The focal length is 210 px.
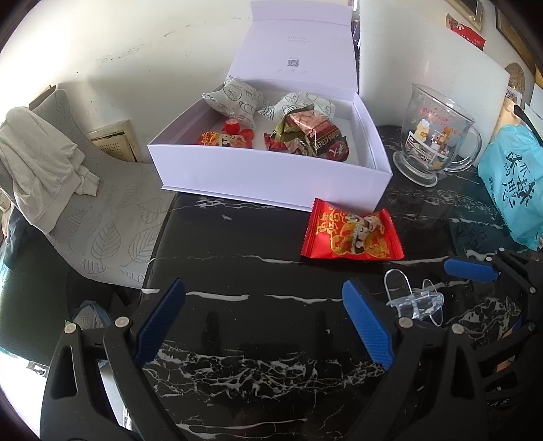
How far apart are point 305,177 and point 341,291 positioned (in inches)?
3.71

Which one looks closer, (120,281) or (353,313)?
(353,313)

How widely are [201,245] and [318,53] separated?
1.227 feet

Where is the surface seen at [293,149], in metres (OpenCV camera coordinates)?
(0.031, -0.076, 0.224)

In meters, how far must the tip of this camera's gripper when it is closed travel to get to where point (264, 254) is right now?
0.037

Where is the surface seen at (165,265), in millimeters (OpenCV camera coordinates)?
(-85, 41, 161)

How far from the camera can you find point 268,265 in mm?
162

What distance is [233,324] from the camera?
0.132 meters

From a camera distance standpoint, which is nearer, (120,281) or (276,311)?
(276,311)

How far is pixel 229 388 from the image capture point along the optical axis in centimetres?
10.2

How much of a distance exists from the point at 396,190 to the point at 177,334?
10.49 inches

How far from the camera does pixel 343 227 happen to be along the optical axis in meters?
0.156

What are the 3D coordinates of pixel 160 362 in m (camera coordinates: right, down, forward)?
(-0.077, 0.106, 0.110)

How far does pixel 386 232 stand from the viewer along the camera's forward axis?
0.534 ft

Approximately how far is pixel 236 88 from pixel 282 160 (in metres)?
0.180

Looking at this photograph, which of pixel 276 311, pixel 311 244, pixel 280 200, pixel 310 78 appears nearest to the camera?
pixel 276 311

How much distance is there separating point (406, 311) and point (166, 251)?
7.85 inches

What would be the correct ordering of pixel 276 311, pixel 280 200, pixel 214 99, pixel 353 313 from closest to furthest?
1. pixel 353 313
2. pixel 276 311
3. pixel 280 200
4. pixel 214 99

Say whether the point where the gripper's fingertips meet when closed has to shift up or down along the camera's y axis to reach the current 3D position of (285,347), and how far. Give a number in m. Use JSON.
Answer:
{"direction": "down", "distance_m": 0.054}

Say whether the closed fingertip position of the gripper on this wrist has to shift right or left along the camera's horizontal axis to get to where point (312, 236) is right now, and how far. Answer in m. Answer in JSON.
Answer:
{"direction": "right", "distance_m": 0.038}

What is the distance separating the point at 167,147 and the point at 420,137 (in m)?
0.271

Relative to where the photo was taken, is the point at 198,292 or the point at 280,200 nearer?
the point at 198,292

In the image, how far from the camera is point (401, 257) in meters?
0.140

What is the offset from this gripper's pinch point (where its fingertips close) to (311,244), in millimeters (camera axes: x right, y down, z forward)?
(36, -13, 30)

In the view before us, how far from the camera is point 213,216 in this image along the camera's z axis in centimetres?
19.3

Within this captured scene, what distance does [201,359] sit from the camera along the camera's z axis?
0.115m

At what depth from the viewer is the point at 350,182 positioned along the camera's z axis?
0.156 m
